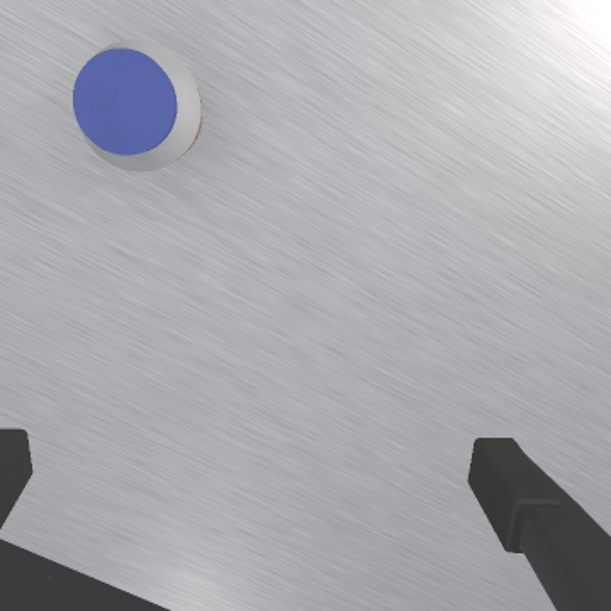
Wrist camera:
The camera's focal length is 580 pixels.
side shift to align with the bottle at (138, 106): 3 cm to the left
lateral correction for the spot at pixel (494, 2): 11 cm to the right
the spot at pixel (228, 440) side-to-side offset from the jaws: 1 cm to the left
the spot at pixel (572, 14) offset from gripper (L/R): 15 cm to the right
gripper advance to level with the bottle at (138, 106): 9 cm
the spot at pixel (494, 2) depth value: 27 cm
